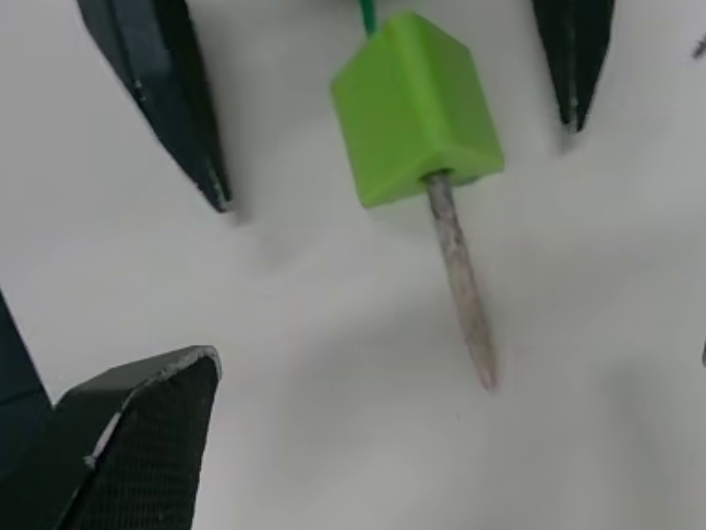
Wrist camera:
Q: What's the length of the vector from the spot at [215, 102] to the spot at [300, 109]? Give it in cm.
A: around 1.9 cm
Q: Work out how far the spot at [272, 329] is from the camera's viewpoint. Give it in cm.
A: around 15.5 cm
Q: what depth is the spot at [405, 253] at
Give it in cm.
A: around 15.6 cm
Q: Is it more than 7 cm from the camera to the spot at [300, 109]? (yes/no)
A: yes
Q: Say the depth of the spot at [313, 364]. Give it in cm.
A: around 15.3 cm
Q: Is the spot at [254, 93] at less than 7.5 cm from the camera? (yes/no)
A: no
